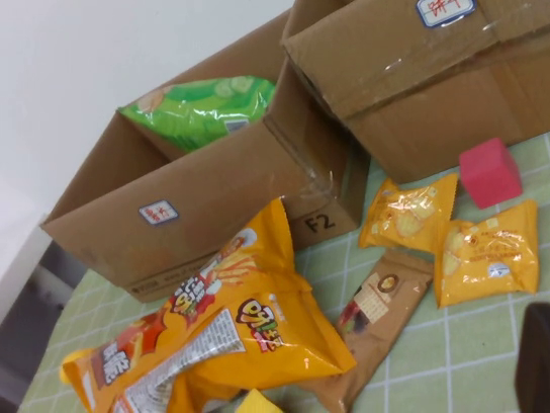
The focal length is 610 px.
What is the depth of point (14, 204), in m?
0.957
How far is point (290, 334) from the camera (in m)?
0.450
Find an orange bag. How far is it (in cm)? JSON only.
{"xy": [244, 326], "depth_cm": 45.3}
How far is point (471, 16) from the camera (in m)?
0.451
